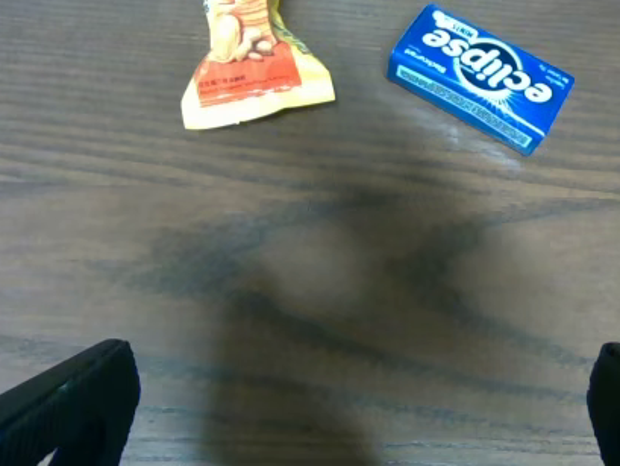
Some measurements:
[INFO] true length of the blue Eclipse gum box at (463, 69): 0.075 metres
